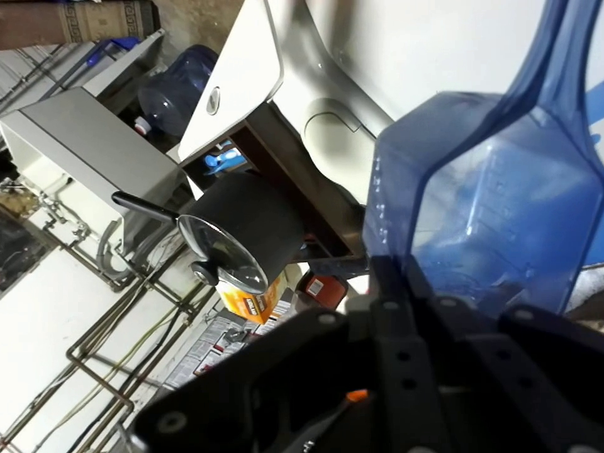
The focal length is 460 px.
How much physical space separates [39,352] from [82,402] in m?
0.281

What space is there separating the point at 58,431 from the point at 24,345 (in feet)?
1.245

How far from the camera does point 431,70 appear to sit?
496mm

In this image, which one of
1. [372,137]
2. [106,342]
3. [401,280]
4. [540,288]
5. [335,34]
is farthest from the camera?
[106,342]

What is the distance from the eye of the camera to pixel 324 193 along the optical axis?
730 mm

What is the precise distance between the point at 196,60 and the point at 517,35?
71.16 inches

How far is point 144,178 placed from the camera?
1.840 metres

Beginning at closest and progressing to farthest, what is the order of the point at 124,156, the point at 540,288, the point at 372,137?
the point at 540,288, the point at 372,137, the point at 124,156

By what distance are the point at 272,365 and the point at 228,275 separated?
72.4 cm

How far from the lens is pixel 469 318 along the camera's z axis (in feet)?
0.394

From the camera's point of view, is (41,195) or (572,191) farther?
(41,195)

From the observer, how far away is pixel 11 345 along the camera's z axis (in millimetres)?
1937

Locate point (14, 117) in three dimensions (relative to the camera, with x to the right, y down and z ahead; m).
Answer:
(-1.022, -0.387, 1.674)

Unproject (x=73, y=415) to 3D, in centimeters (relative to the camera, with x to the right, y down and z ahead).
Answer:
(-94.8, 78.8, 194.0)

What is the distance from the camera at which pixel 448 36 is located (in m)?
0.458

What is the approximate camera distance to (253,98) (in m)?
0.719

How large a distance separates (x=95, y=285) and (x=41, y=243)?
298mm

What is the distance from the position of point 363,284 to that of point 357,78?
0.493 m

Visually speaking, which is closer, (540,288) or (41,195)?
(540,288)

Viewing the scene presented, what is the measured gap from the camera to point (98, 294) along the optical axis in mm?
2114

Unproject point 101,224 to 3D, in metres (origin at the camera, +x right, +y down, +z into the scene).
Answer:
(-0.895, -0.010, 2.086)

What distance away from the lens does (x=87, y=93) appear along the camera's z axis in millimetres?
1910

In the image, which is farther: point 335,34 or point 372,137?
point 372,137
